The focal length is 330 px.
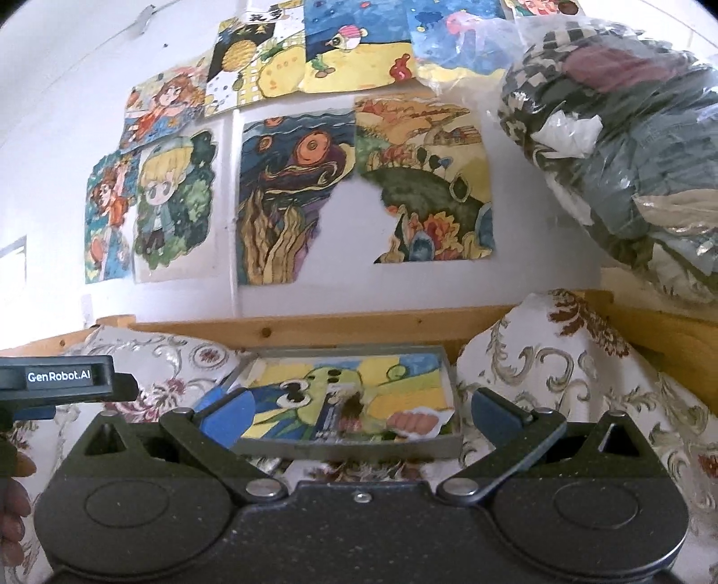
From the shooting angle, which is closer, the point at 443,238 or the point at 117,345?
the point at 117,345

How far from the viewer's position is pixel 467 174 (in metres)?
0.606

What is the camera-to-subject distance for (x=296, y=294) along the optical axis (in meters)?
0.669

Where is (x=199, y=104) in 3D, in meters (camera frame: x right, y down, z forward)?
(-0.400, -0.502, 0.638)

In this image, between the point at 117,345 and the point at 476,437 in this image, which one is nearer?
the point at 476,437

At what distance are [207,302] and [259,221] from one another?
21.3 cm

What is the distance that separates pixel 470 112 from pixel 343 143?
0.277m

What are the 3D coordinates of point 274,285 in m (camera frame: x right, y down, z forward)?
(-0.181, -0.051, 0.671)

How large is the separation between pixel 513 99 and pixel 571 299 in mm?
303

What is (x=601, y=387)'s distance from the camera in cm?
28.1

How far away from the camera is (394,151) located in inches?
24.25

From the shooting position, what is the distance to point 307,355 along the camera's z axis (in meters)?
0.606

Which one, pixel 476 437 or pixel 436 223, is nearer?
pixel 476 437

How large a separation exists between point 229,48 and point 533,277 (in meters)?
0.908

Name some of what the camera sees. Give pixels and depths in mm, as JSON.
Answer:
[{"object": "tray", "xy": [350, 445], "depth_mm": 356}, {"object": "dark blue snack bar", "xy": [329, 415], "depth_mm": 442}, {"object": "wooden rail", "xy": [341, 329], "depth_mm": 599}, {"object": "big plastic bag", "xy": [628, 148], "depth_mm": 269}]

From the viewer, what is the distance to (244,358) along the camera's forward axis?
585mm

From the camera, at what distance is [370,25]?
581 millimetres

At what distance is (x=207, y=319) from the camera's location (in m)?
0.640
